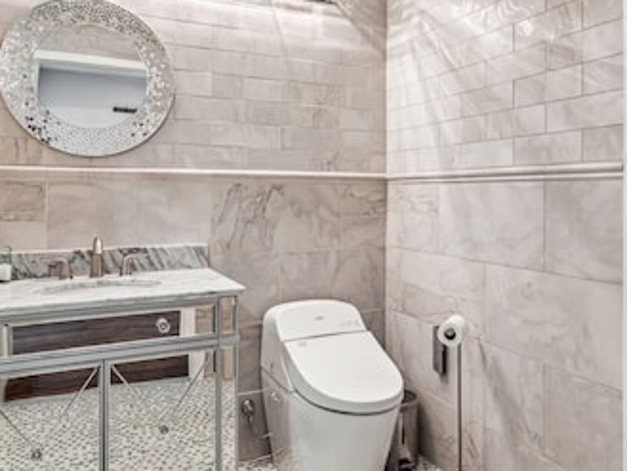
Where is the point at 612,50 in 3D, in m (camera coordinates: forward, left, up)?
(1.63, -0.87, 0.54)

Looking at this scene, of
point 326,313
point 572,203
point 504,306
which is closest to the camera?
point 572,203

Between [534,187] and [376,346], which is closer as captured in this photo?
[534,187]

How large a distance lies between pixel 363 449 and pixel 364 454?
0.03 metres

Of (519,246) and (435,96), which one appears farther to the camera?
(435,96)

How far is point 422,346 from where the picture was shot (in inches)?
106

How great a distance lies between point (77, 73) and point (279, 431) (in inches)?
64.9

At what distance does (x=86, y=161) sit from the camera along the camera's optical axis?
8.08 ft

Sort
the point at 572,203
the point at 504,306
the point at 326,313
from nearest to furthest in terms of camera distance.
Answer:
1. the point at 572,203
2. the point at 504,306
3. the point at 326,313

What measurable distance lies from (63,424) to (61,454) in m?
0.09

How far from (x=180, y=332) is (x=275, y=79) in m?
1.24

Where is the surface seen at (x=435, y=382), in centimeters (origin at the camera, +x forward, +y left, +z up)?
(262, -54, -63)

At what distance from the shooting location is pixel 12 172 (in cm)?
235

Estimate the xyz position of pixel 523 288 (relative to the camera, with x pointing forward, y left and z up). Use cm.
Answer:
(208, -74, -19)

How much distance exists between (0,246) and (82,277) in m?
0.30

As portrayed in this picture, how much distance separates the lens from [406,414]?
2674mm

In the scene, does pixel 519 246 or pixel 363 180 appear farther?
pixel 363 180

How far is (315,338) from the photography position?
255 centimetres

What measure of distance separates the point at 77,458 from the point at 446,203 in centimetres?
160

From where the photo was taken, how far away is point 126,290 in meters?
2.15

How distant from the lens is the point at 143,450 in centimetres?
211

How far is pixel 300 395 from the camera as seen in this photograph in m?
2.28

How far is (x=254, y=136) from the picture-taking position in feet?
8.89
